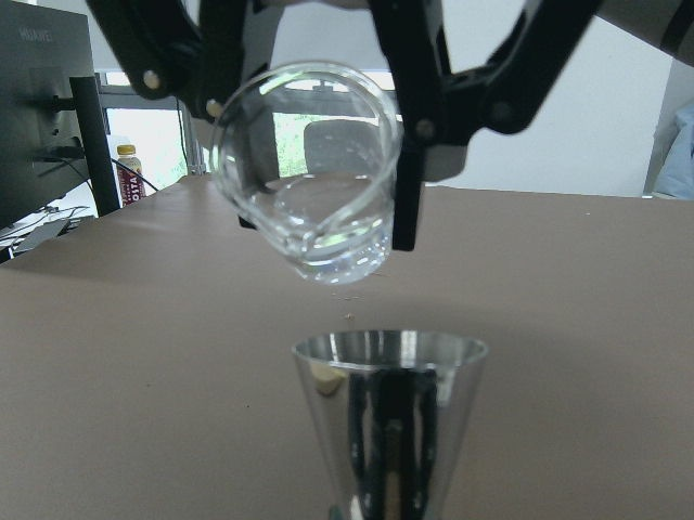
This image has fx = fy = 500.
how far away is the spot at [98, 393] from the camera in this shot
about 42.7 cm
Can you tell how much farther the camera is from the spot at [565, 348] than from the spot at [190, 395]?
about 7.3 cm
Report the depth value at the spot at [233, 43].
about 13.6 cm
